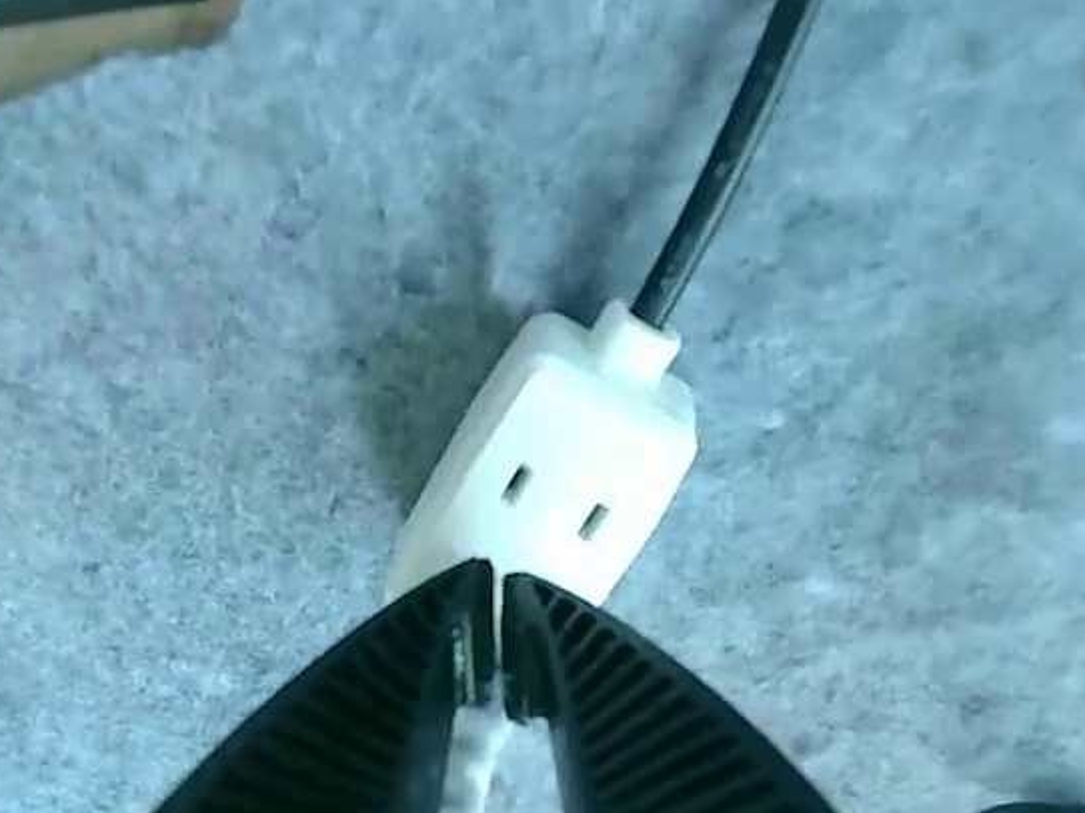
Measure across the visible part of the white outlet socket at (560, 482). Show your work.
Actual span ~ 3.2 cm
Endpoints: (459, 423), (649, 534)
Span in the image = sqrt((649 - 459)**2 + (534 - 423)**2) = 220 px
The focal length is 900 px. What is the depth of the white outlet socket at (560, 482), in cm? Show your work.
Distance from the camera = focal length * actual span / span in the image = 900 * 3.2 / 220 = 13.1 cm
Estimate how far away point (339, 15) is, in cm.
11.8
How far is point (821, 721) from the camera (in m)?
0.167
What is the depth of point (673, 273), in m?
0.123
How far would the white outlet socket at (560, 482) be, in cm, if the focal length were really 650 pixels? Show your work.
Distance from the camera = focal length * actual span / span in the image = 650 * 3.2 / 220 = 9.5 cm
